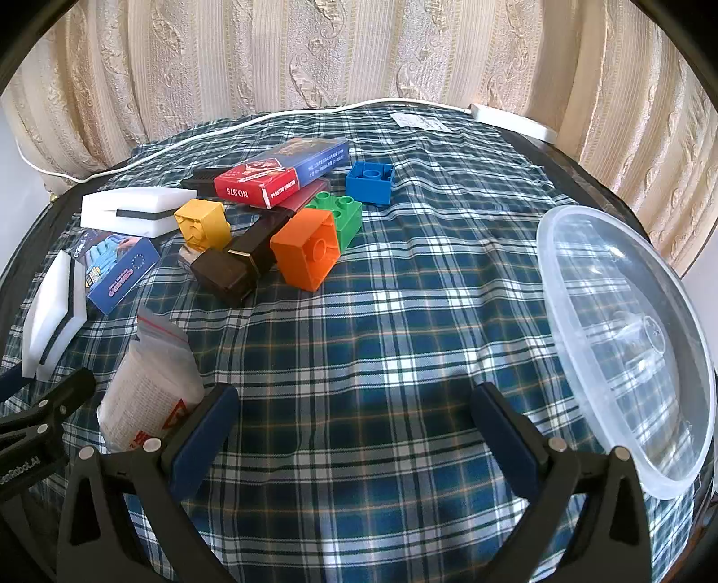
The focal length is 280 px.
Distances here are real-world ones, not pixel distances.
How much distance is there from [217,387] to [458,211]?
0.195 meters

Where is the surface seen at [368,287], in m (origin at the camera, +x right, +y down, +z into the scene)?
(0.008, -0.010, 0.147)

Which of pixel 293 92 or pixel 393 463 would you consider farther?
pixel 293 92

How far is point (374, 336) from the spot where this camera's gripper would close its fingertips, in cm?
2.4

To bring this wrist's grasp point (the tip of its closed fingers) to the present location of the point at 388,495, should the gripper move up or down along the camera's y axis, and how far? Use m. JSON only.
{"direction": "down", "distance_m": 0.037}

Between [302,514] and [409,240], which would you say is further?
[409,240]

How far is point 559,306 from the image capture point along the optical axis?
100 mm

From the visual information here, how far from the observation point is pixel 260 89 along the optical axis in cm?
33.3

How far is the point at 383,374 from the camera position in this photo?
118 millimetres

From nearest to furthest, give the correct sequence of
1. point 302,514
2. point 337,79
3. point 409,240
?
point 302,514 < point 409,240 < point 337,79

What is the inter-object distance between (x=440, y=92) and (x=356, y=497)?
1.798 ft

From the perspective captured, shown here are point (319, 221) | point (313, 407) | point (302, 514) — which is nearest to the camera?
point (302, 514)

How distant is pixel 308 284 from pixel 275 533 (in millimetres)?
119

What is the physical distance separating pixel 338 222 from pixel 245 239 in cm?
5.4

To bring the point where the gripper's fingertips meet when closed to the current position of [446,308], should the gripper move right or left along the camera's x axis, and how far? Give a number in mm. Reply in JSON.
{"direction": "right", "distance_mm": 47}

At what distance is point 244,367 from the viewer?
12.0 cm

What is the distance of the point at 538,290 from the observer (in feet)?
0.480

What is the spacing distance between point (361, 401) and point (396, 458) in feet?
0.093

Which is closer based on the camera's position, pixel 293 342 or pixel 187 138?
pixel 293 342

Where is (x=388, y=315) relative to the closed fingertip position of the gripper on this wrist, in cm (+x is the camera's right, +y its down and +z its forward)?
(1.6, -3.2, 0.7)

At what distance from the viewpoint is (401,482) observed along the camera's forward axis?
91 mm

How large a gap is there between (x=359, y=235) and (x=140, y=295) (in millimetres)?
154

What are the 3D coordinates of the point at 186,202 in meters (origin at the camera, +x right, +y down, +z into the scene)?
(-0.124, -0.076, 0.165)

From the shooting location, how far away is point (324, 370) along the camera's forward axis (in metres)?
0.120

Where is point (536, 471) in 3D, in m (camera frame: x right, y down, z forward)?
(0.050, 0.046, 0.053)

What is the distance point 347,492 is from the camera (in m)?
0.088

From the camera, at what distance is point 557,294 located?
4.07 inches
